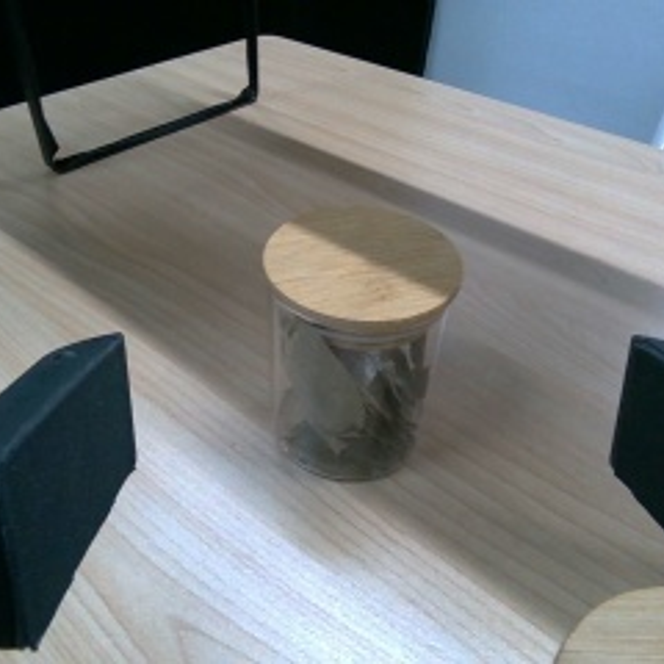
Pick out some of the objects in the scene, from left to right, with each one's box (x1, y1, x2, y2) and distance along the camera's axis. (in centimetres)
round wooden lid: [263, 208, 462, 335]; 19.9 cm
glass jar: [266, 208, 462, 479]; 18.8 cm

